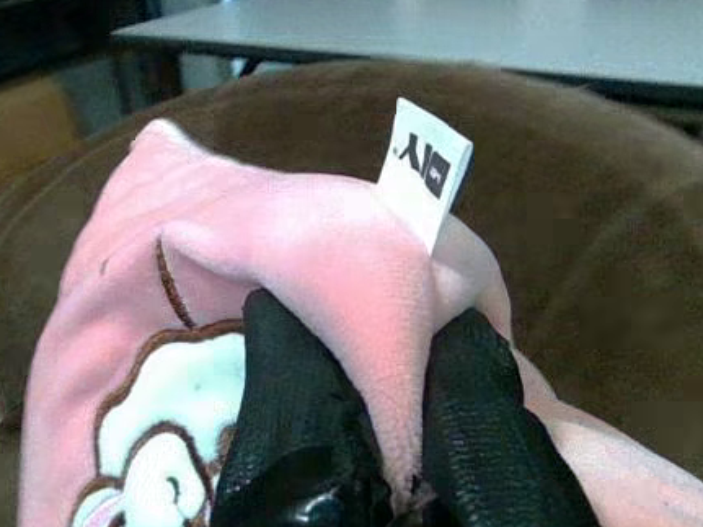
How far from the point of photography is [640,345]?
0.44m

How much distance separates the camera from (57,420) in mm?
137

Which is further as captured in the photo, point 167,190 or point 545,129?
point 545,129

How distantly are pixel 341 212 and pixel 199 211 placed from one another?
4.8cm

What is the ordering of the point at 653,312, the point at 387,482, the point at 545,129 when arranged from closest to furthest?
the point at 387,482 → the point at 653,312 → the point at 545,129

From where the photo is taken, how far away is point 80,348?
136mm

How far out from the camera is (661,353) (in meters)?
0.42

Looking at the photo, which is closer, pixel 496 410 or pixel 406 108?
pixel 496 410

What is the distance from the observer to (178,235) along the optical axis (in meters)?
0.12

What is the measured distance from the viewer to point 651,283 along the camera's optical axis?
1.481ft

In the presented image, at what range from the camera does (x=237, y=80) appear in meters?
0.79

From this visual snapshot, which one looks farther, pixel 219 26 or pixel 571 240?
pixel 219 26

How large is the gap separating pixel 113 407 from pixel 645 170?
1.547 ft

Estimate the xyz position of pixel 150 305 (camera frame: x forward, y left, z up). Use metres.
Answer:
(0.128, 0.039, -0.008)

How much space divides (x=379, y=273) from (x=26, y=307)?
72.6 cm

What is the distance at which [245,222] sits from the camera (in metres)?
0.10

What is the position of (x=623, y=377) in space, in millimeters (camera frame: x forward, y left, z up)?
(435, -174, -73)

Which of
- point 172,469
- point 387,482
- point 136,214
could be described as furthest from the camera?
point 136,214

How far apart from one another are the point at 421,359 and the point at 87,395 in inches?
3.63

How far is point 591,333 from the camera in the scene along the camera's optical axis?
47.5 cm

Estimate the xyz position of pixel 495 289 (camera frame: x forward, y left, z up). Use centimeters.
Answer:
(9.6, -2.0, -0.4)

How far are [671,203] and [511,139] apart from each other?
0.14 m
